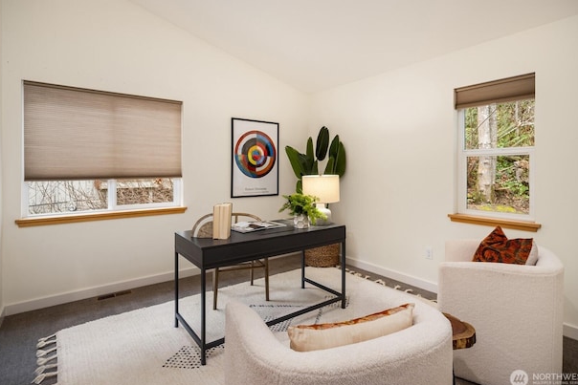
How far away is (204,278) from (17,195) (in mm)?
2000

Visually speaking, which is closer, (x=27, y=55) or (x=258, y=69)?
(x=27, y=55)

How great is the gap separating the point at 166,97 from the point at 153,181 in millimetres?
923

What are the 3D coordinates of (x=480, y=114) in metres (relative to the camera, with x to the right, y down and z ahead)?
(1.80, -0.74, 3.03)

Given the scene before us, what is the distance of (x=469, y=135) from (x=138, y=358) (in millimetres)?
3322

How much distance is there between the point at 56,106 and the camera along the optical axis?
2957 mm

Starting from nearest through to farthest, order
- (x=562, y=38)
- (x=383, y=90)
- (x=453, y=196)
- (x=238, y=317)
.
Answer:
(x=238, y=317)
(x=562, y=38)
(x=453, y=196)
(x=383, y=90)

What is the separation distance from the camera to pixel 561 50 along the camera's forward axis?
241 centimetres

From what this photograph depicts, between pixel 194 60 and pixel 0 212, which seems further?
pixel 194 60

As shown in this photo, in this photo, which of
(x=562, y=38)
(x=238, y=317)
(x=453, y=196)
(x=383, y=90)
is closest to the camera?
(x=238, y=317)

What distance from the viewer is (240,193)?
416cm

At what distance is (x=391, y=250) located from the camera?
3721 millimetres

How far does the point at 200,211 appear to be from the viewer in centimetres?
385

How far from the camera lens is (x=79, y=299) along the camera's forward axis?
3.11 m

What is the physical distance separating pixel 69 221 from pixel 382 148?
330 centimetres

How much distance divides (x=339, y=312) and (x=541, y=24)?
9.22 ft

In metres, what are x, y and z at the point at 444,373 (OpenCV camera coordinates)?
(0.49, 0.57, 1.03)

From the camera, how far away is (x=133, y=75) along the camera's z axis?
3.33 metres

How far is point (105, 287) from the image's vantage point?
10.7 feet

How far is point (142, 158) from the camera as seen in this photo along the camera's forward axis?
3.43 metres

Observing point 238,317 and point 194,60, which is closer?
point 238,317

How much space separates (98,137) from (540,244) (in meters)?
4.00

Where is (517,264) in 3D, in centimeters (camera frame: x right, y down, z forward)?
(132, 41, 187)
